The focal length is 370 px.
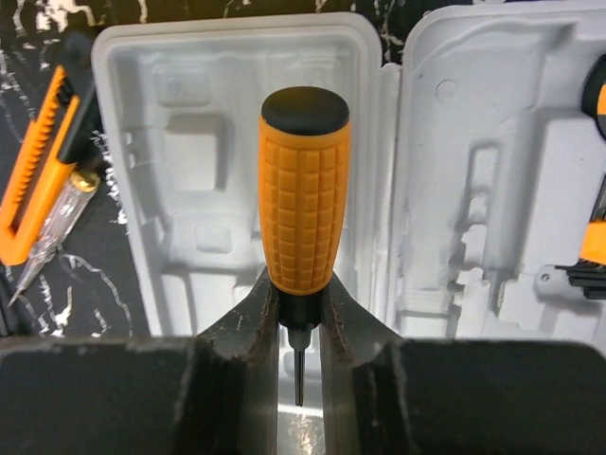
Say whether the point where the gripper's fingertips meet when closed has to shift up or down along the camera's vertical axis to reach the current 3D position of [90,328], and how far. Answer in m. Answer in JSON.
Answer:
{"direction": "down", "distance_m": 0.047}

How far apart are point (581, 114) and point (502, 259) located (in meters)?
0.065

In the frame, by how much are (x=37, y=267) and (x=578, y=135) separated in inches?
11.55

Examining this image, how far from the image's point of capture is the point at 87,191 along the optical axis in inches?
7.71

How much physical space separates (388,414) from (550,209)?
147 mm

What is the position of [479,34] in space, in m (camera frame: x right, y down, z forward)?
(0.069, -0.078, 0.145)

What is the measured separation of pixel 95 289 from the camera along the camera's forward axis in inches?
9.32

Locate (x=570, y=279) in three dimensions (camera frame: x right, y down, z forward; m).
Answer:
(0.118, 0.021, 0.165)

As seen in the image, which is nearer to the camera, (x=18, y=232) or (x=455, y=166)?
(x=455, y=166)

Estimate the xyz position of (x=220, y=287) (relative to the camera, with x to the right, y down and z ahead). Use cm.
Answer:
(-4.8, 3.1, 20.4)

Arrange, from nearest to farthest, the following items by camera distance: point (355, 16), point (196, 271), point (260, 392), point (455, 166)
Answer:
point (260, 392) < point (355, 16) < point (455, 166) < point (196, 271)

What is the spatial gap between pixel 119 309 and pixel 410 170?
0.654 ft

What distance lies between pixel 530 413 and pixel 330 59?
0.522 ft

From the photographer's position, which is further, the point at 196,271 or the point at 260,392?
the point at 196,271

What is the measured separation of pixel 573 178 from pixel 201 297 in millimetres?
186

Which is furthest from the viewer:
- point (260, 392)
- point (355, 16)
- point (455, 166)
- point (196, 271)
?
point (196, 271)

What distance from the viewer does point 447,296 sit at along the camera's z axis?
18.3cm

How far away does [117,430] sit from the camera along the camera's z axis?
0.097ft

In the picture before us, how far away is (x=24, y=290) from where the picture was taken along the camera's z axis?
248mm

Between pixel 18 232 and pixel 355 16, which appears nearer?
pixel 355 16

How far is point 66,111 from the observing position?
179 millimetres

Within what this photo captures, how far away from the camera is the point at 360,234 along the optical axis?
0.166m

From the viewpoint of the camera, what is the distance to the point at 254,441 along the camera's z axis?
7.0 cm

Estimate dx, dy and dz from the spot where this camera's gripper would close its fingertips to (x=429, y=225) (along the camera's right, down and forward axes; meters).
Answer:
(0.059, -0.022, 0.025)

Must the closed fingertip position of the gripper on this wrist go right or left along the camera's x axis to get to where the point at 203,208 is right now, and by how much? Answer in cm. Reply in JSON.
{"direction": "left", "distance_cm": 5.2}

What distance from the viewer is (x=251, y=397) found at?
5.3cm

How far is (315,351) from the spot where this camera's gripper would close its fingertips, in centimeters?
8.0
